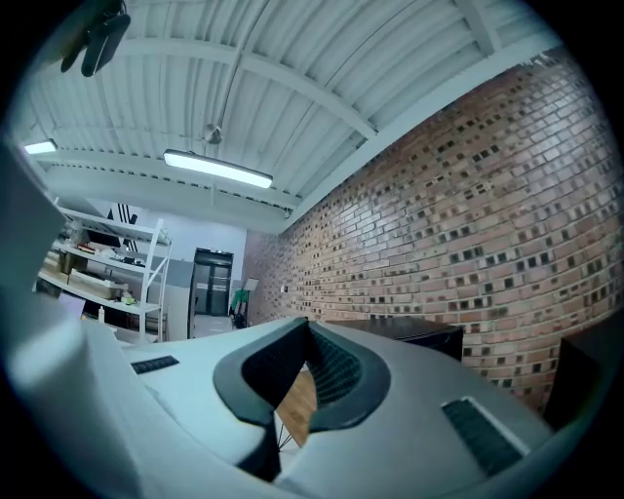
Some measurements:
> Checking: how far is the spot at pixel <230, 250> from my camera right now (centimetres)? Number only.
496
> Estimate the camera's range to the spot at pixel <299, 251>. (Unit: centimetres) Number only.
205
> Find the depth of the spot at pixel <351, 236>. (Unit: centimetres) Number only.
127
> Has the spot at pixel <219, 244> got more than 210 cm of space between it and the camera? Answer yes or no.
yes
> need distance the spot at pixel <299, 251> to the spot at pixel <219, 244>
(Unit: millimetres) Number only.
4055
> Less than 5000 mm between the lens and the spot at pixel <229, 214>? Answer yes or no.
yes
